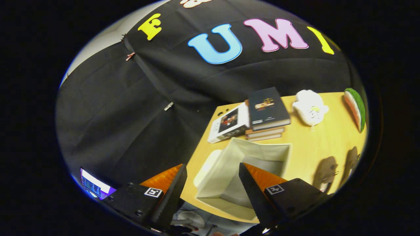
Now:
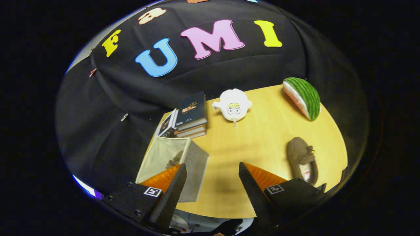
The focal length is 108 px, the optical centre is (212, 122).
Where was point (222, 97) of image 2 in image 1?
[299, 98]
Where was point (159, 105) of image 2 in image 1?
[212, 96]
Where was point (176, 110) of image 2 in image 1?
[244, 104]
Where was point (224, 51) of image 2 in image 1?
[291, 48]
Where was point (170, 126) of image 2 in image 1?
[242, 123]
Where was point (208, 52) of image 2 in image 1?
[276, 46]
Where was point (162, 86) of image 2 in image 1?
[221, 75]
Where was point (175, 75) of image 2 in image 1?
[238, 65]
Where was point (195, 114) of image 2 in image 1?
[277, 113]
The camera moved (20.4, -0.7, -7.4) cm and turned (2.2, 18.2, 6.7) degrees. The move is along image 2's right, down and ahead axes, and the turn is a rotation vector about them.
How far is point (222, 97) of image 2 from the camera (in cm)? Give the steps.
In image 1: (299, 98)
Lens distortion: too large to triangulate
Estimated depth ≈ 54.7 cm
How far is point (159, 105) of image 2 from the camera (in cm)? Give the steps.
In image 1: (212, 96)
Lens distortion: too large to triangulate
Estimated depth ≈ 89.4 cm
